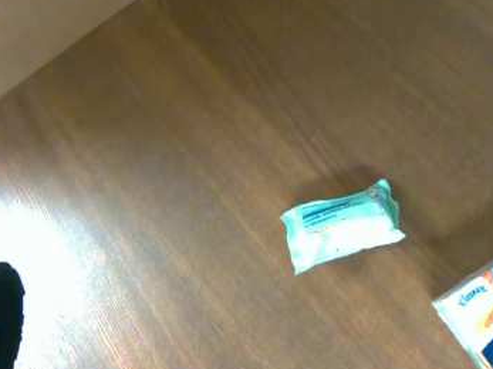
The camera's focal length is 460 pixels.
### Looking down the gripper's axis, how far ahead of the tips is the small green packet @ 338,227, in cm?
About 29.0cm, forward only.

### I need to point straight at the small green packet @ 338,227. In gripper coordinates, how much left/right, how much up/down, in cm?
You'd move 5.6cm to the right and 21.6cm down.

